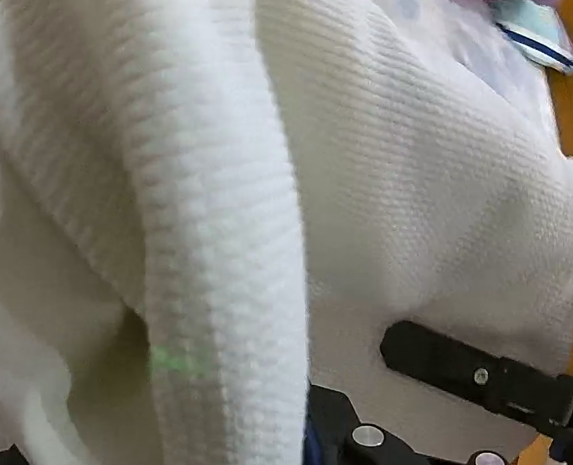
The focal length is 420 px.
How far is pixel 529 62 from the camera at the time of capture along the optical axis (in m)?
0.92

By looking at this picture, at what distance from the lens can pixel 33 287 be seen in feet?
0.24

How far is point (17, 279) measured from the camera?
7.2 centimetres

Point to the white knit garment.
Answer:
[212, 138]

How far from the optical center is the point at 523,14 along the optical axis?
0.85m

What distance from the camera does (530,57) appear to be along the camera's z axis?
90.9cm

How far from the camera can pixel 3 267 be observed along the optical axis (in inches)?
2.82
